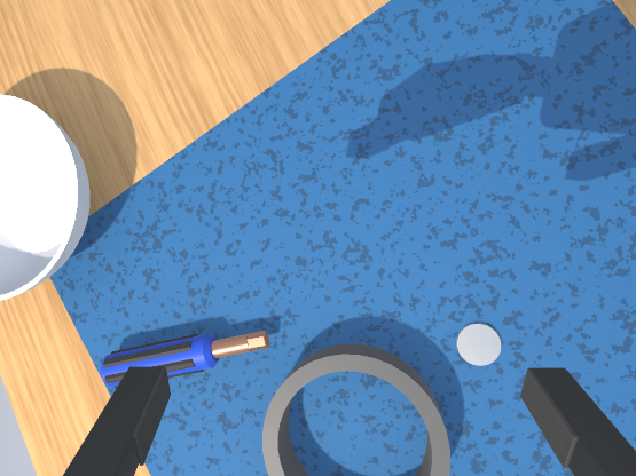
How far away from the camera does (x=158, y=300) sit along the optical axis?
0.256m

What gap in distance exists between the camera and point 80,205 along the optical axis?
0.226 m

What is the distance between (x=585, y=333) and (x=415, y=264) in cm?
8.9

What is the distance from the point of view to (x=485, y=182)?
8.95 inches

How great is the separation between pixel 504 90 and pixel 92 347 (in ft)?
0.935

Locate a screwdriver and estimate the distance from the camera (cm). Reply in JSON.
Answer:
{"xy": [180, 355], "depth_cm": 23.2}

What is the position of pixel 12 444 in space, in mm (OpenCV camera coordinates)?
(-938, 634, 1268)

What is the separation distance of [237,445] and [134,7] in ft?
0.914

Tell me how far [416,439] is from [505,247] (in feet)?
0.370

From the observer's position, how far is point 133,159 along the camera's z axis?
26.1 centimetres

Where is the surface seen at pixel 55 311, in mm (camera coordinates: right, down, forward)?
(-170, 48, 267)

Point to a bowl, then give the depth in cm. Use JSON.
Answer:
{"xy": [5, 198], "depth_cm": 27.1}

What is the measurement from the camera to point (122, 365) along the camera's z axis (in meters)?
0.237

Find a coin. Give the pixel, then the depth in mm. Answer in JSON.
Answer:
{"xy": [478, 344], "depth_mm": 224}

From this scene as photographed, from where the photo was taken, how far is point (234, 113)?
9.88 inches

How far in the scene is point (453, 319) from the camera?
0.749 ft

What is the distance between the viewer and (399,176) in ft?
0.769
